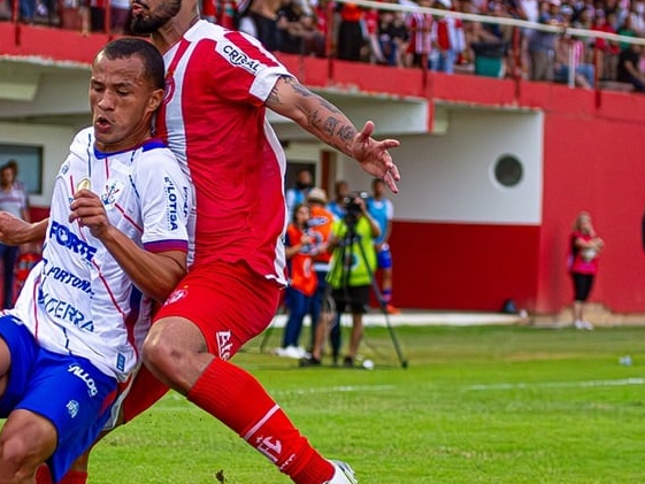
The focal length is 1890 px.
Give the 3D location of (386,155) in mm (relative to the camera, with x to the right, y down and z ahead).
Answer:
(209, -280, 6203)

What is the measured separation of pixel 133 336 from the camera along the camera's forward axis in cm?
609

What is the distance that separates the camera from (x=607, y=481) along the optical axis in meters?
10.7

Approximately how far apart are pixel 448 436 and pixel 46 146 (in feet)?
61.1

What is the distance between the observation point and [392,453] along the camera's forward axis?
11.7m

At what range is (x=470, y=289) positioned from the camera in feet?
114

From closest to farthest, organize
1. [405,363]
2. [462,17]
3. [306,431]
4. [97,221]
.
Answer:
1. [97,221]
2. [306,431]
3. [405,363]
4. [462,17]

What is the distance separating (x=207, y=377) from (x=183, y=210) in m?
0.56

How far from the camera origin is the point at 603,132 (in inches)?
1356

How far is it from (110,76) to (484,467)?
5.71 meters

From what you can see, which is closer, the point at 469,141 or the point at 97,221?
the point at 97,221

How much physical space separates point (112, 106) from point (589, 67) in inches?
1101

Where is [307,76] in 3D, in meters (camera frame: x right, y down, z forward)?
(-0.22, -2.42, 27.84)

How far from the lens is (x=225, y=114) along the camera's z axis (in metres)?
6.37

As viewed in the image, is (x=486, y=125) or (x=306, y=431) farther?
(x=486, y=125)

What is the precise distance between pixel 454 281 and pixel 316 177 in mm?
3208

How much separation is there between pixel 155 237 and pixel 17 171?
951 inches

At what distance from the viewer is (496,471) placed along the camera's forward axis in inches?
431

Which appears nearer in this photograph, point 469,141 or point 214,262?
point 214,262

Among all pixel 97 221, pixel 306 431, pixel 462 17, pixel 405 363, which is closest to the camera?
pixel 97 221

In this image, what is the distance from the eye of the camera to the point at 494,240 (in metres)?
34.3

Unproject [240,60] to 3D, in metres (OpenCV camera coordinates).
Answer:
(-0.27, -0.61, 6.34)

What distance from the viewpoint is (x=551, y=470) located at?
1112 centimetres
